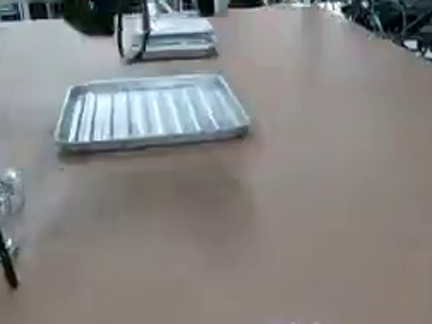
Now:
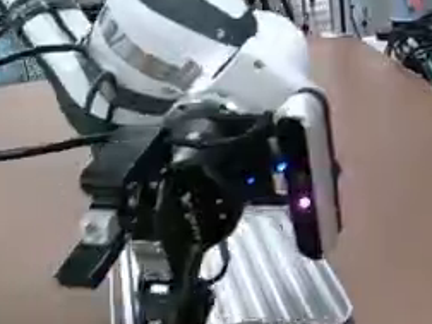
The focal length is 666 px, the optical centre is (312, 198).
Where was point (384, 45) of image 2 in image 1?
[345, 12]
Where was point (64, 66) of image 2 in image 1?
out of view
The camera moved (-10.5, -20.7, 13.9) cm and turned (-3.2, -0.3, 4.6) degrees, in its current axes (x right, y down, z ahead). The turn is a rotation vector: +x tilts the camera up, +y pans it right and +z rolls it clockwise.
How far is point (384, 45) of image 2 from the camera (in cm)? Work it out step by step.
In image 1: (345, 12)
Lens distortion: small
Without the rotation = (345, 12) rotated by (3.2, 0.3, -4.6) degrees = (332, -31)
Shift in y = -31 - 45 = -76 px
Pixels from centre = -31 - 198 = -229 px
Depth = (focal length * move down - pixels from centre * move ahead) / shift = (666 * (-20.7) - (-229) * 13.9) / (-76) = (-13786.2 - (-3183.1)) / (-76) = -10603.1 / (-76) = 139.5 cm
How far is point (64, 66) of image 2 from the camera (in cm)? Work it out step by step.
In image 1: out of view, so can't triangulate
Depth ~ 46.0 cm
